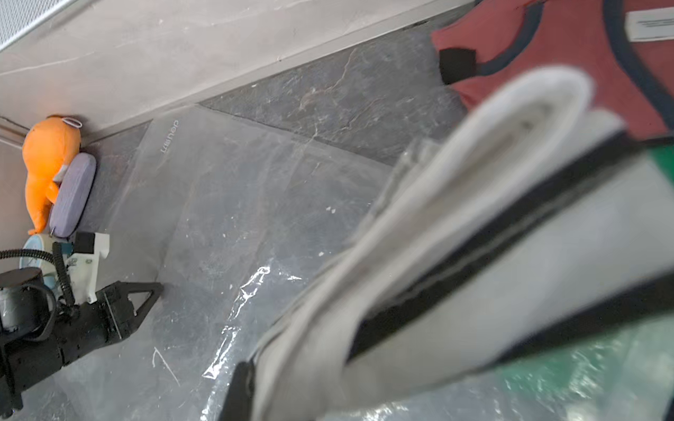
Of the point at (120, 389) and the point at (143, 163), the one nearer the lens is the point at (120, 389).
Measured from the camera, the point at (55, 111) is 0.610 meters away.
From where the picture was taken, the point at (131, 124) is about 0.628 meters away.
The distance separating the point at (265, 299) and the point at (55, 111) is roughly 0.566 meters.
The z-distance from the camera to the point at (147, 56) is 0.499 meters.
The point at (284, 277) has a depth from the camera of 0.457 meters.
The distance separating the point at (147, 56) and the point at (284, 277) is roughly 0.382 meters.
The camera sees the point at (265, 299) at a depth of 0.459 meters.
